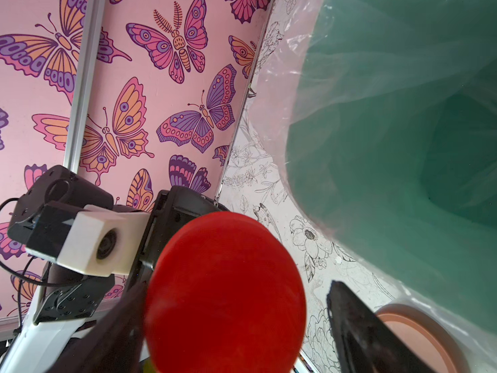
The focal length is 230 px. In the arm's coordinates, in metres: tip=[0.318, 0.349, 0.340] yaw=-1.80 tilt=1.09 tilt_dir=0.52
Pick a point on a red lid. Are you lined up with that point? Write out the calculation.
Red lid: at (224, 294)
Where the gripper would land if it went straight down: (239, 296)
Error right in the picture: about 0.006 m (measured parallel to the ground, though from here the point appears left of the landing spot)
Error up in the picture: about 0.004 m
Picture right, in the arm's axes = (cos(yaw), sin(yaw)) = (cos(-1.80), sin(-1.80)) = (-0.227, -0.974)
Picture up, in the arm's axes = (-sin(yaw), cos(yaw)) = (0.974, -0.227)
Move = error right * picture right + error up * picture up = 0.006 * (-0.227, -0.974) + 0.004 * (0.974, -0.227) = (0.003, -0.007) m
Goal = tip + move = (0.318, 0.349) + (0.003, -0.007) = (0.321, 0.342) m
Distance to move = sqrt(0.003^2 + (-0.007)^2) = 0.008 m
Lined up (within 0.02 m)? 0.008 < 0.02, so yes
